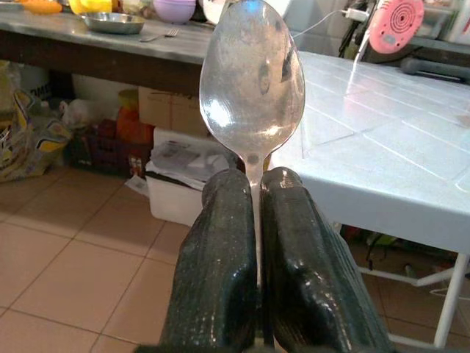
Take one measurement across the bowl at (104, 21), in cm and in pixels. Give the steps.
Real size ~ 13.4 cm
Edges: (84, 20), (142, 25)
Size in pixels = sqrt((142 - 84)**2 + (25 - 20)**2) = 58 px
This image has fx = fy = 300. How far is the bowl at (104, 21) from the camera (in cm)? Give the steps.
Distance from the camera = focal length * real size / size in pixels = 300 * 13.4 / 58 = 69.3 cm
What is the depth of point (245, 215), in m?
0.07
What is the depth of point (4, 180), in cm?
127.3
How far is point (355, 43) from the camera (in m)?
0.90
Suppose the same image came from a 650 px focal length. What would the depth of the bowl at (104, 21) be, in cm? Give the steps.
Distance from the camera = focal length * real size / size in pixels = 650 * 13.4 / 58 = 150.2 cm
